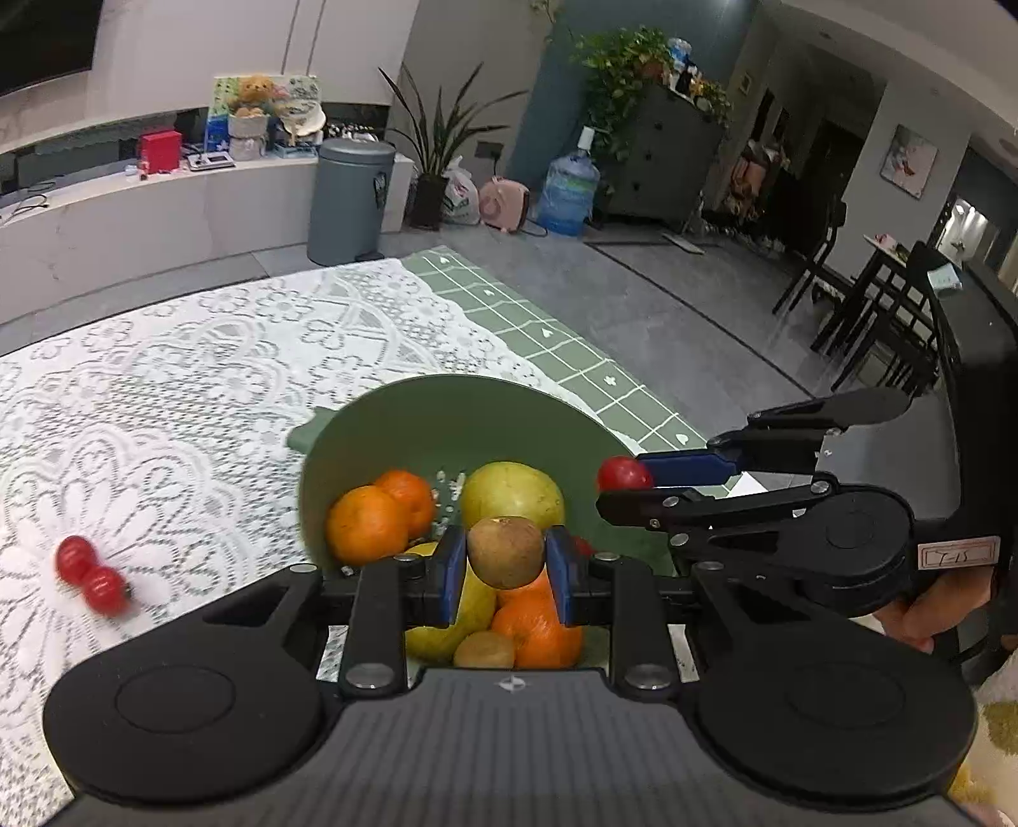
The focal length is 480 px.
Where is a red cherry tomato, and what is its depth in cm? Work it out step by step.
Position in the image: (620, 472)
Edge pixels: (597, 474), (648, 471)
Apparent span = sqrt((648 - 597)^2 + (474 - 471)^2) = 51 px
Actual span: about 2.6 cm
Distance = focal length * actual span / apparent span = 480 * 2.6 / 51 = 24.5 cm
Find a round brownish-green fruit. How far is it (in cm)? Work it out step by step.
Position in the image: (500, 489)
Edge pixels: (461, 494), (562, 496)
Apparent span = sqrt((562 - 461)^2 + (496 - 494)^2) = 101 px
Actual span: about 6.1 cm
Distance = focal length * actual span / apparent span = 480 * 6.1 / 101 = 29.0 cm
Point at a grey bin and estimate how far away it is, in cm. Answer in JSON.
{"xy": [355, 170], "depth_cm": 121.9}
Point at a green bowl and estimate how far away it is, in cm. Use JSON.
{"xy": [446, 426], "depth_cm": 31.1}
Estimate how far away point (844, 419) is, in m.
0.172
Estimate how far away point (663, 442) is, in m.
0.454
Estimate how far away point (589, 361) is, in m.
0.530
